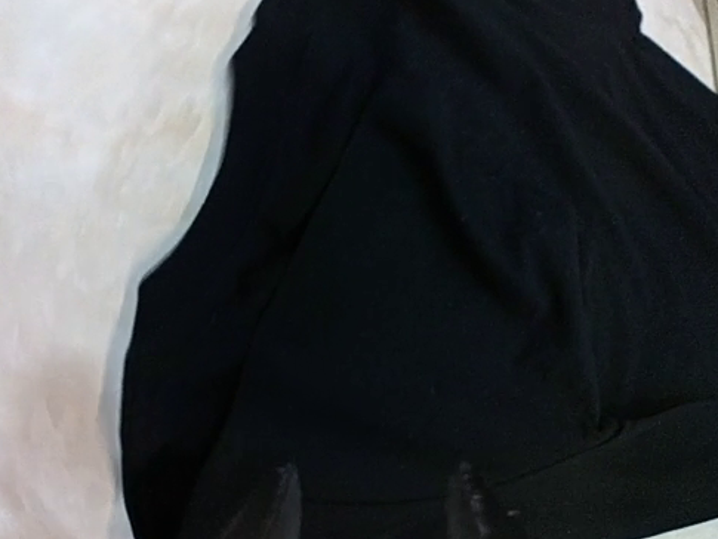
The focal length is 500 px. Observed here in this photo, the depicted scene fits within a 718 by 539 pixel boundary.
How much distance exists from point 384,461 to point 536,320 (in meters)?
0.113

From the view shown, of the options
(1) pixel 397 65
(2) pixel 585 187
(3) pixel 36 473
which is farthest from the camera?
(2) pixel 585 187

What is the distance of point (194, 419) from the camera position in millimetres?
199

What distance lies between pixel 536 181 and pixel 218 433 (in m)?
0.214

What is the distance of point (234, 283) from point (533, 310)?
159mm

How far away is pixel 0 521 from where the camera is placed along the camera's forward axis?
0.546 ft

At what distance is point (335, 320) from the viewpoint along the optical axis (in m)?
0.225

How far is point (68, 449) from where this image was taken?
183 mm

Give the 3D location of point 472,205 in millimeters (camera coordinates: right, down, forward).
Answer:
(59, -33, 255)

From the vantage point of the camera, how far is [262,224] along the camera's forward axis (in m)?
0.218

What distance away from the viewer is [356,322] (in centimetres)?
22.9

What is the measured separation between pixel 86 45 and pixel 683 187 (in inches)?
16.01

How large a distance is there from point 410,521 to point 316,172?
17.6 centimetres

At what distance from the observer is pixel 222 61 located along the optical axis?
22.0 centimetres

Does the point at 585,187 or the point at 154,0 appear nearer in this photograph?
the point at 154,0

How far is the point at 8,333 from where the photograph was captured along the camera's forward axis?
0.178m

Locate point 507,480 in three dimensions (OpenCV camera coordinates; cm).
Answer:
(7.9, 11.6, 25.1)

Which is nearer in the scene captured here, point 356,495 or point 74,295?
point 74,295

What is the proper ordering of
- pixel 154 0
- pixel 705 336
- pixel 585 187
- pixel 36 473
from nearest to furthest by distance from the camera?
pixel 36 473, pixel 154 0, pixel 585 187, pixel 705 336

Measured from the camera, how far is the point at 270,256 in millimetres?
217

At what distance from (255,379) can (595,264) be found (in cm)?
21.1

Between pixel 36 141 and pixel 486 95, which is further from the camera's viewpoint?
pixel 486 95

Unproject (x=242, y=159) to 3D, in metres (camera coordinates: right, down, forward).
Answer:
(-0.052, -0.049, 0.217)
